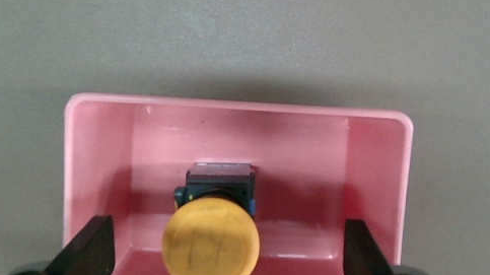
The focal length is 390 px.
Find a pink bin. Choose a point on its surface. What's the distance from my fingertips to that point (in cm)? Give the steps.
Where the fingertips would meet: pixel (232, 228), depth ≈ 16.4 cm
Pink bin: pixel (331, 165), depth ≈ 23.4 cm
Forward = object depth - fingertip depth = 23.4 - 16.4 = 7.0 cm
Right of the fingertips ≈ 5.4 cm
Down from the fingertips ≈ -1.2 cm
Total distance = √(forward² + right² + down²) = √(7.0² + 5.4² + (-1.2)²) = 8.9 cm
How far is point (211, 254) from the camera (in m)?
0.153
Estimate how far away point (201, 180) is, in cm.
19.8
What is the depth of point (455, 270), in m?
0.242
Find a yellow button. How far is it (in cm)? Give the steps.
Location: (211, 242)
Edges: (162, 245), (259, 245)
Size in the image = 259 - 162 = 97 px
Physical size ≈ 3.8 cm
Distance = focal length × physical size / size in the image = 390 × 3.8 / 97 = 15.3 cm
